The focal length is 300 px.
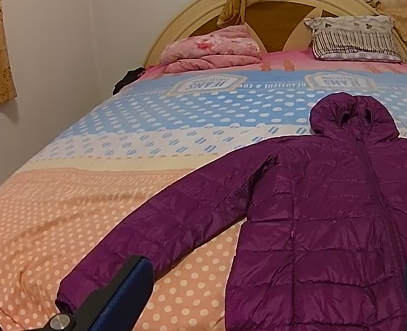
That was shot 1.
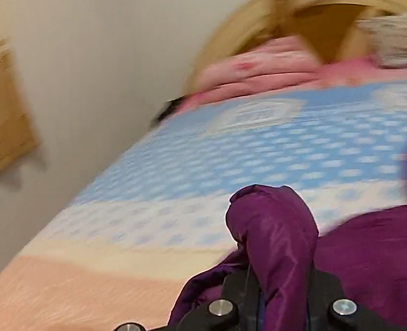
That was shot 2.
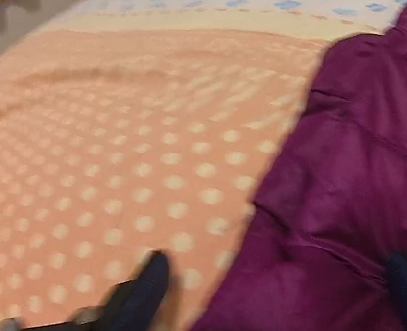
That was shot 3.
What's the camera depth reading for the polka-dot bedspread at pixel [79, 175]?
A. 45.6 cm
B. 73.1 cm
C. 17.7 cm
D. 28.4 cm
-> C
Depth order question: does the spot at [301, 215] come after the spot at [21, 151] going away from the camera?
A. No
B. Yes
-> A
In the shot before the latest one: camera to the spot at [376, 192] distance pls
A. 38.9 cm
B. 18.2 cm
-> A
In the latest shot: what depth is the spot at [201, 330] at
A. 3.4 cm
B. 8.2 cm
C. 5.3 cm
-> B
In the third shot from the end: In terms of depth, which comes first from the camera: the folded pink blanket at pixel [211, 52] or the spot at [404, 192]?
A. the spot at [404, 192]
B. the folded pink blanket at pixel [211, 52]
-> A
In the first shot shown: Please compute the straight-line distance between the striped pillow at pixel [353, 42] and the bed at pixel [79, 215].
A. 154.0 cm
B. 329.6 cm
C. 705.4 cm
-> A
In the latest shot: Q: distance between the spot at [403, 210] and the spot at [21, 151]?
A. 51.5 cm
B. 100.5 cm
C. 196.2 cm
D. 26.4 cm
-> D
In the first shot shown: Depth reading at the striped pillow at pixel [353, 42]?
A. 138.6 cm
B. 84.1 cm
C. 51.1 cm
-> A
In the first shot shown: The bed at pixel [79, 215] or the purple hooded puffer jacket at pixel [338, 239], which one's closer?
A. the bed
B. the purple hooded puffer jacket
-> B
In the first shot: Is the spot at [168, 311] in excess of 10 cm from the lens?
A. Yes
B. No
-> A
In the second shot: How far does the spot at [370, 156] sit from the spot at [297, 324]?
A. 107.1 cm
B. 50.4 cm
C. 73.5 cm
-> B
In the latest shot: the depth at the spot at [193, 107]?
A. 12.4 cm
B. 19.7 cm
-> B
